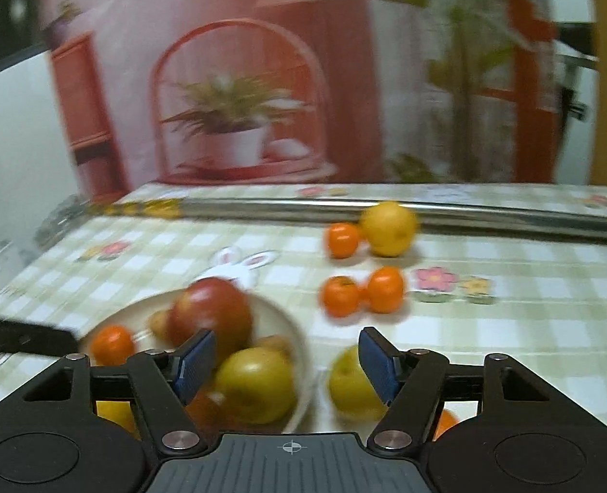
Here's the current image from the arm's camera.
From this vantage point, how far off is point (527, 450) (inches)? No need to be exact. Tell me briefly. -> The range from the camera to point (527, 450) is 2 inches.
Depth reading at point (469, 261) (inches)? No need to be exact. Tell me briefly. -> Relative to the camera, point (469, 261) sits at a depth of 15 inches.
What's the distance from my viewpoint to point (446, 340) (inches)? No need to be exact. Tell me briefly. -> The camera is separated from point (446, 340) by 11 inches.
